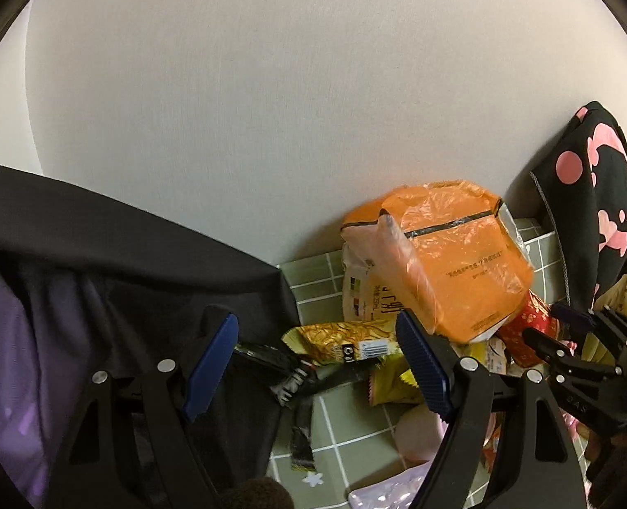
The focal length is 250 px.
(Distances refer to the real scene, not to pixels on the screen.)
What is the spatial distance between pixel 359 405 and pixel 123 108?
27.4 centimetres

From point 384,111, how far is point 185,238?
16.2cm

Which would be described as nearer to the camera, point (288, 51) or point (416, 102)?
point (288, 51)

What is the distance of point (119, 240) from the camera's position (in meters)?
0.112

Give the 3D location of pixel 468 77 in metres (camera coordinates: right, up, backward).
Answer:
(0.126, 0.145, -0.140)

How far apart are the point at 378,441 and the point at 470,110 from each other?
0.282m

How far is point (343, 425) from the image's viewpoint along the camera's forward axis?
159 mm

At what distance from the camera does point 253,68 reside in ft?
0.394

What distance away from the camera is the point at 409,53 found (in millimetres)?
126

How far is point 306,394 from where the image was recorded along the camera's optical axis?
0.162 meters

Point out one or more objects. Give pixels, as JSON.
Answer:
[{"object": "gold snack wrapper", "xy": [339, 344]}]

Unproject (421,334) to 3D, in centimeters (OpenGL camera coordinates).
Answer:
(4.3, -3.2, -9.1)

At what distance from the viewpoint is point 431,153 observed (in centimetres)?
18.7

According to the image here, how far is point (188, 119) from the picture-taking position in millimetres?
131

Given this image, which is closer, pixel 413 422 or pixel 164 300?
pixel 413 422

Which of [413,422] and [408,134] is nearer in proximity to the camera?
[413,422]

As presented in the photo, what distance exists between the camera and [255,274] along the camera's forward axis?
18.4 centimetres

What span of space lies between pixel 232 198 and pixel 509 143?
280 mm
